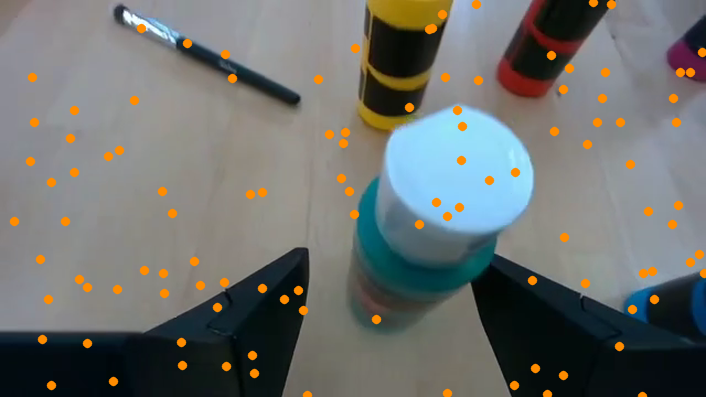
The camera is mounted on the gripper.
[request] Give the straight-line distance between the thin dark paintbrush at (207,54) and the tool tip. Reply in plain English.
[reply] Straight-line range from the fingertips to the thin dark paintbrush at (207,54): 6.5 in.
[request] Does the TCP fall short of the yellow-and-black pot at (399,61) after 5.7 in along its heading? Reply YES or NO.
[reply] NO
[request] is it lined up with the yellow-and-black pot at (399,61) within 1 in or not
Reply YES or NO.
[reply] NO
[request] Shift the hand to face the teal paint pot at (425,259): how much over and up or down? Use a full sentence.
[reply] To face the teal paint pot at (425,259) head-on, the hand should translate 0.1 in to the right and 0.9 in up.
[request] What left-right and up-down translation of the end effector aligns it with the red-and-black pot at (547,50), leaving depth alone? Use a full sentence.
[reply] Aiming the tool tip at the red-and-black pot at (547,50) without moving forward requires 3.4 in to the right and 2.6 in up.
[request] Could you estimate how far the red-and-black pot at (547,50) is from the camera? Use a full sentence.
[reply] Judging by eye, the red-and-black pot at (547,50) is 7.1 in from the camera.
